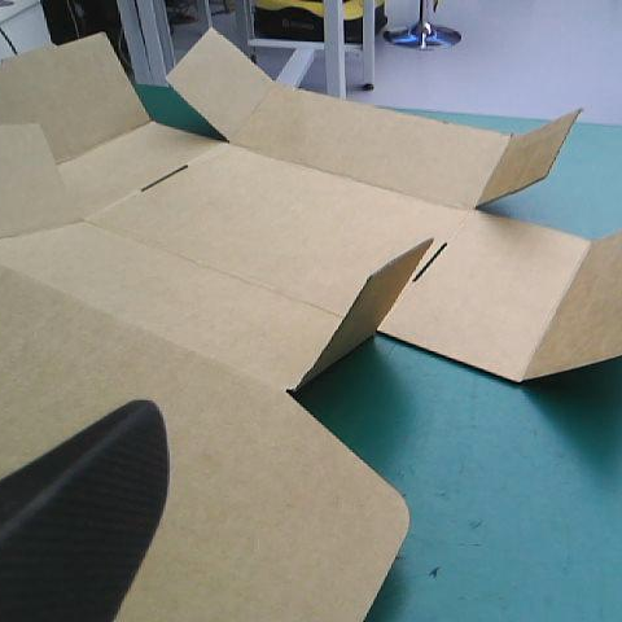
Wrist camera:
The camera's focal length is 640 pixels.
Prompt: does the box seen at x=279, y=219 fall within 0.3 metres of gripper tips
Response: nope

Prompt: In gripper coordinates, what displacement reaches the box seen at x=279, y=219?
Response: left by 0.099 metres, down by 0.069 metres, forward by 0.419 metres

